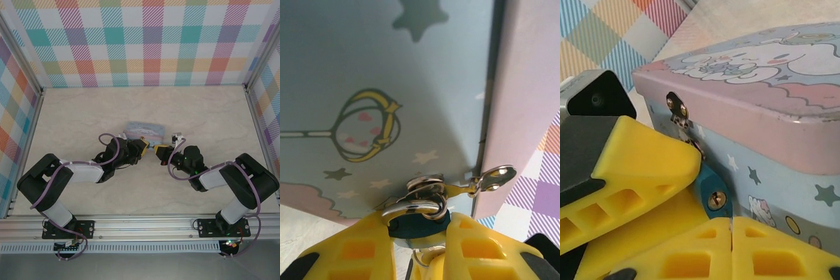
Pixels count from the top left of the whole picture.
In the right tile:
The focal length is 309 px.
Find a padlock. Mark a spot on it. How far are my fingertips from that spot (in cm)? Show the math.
Where the fingertips would meet: at (731, 234), depth ≈ 9.3 cm
Padlock: at (706, 183), depth ≈ 11.6 cm
Forward = object depth − fingertip depth = 11.6 − 9.3 = 2.3 cm
Right of the fingertips ≈ -0.9 cm
Down from the fingertips ≈ -1.0 cm
Total distance = √(forward² + right² + down²) = √(2.3² + (-0.9)² + (-1.0)²) = 2.7 cm
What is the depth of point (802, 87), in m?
0.09
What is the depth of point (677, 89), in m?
0.13
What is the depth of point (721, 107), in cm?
10.0
